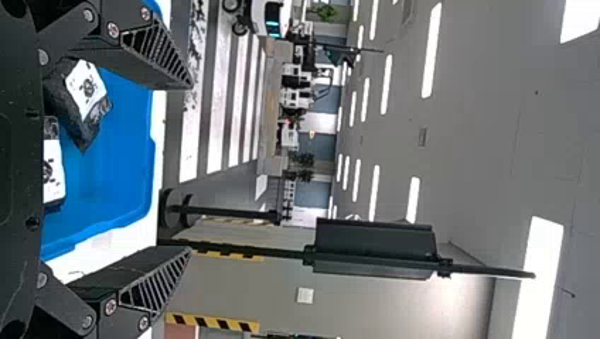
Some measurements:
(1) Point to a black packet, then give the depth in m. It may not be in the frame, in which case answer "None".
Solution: (87,89), 0.37 meters
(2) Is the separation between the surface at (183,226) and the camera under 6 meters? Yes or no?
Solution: yes
